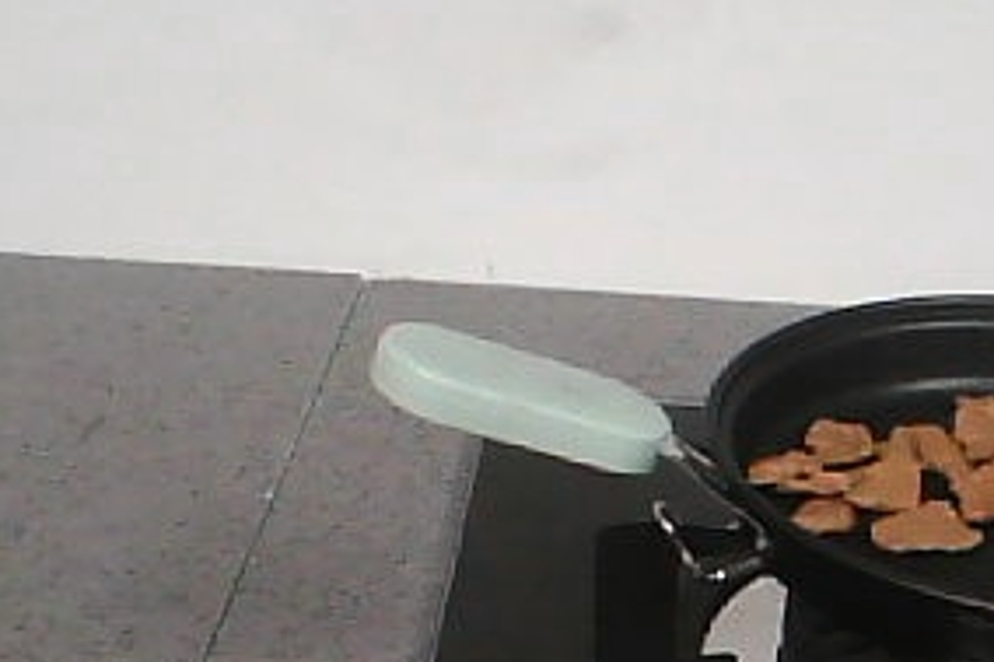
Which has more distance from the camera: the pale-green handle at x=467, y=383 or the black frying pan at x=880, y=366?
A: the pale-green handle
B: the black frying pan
B
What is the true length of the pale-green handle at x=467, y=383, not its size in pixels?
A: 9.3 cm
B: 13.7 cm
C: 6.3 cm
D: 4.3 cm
C
